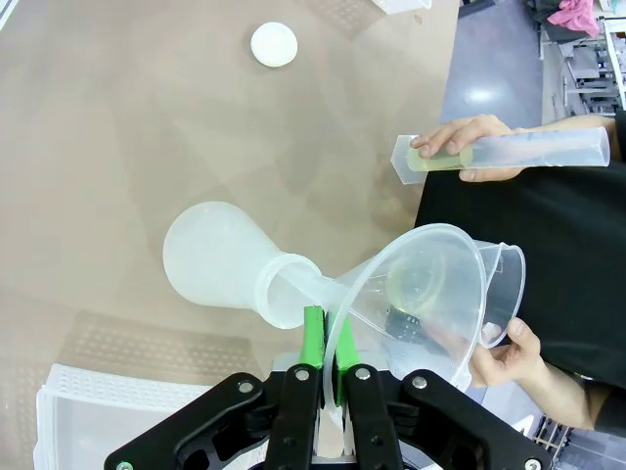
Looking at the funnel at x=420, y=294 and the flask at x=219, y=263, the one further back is the flask.
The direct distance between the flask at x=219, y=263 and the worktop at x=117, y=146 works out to 15.6 cm.
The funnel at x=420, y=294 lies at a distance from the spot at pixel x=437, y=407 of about 9.5 cm.
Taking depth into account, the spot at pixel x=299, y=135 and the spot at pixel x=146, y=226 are 19.9 cm apart.
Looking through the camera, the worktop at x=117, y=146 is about 28.7 cm away.
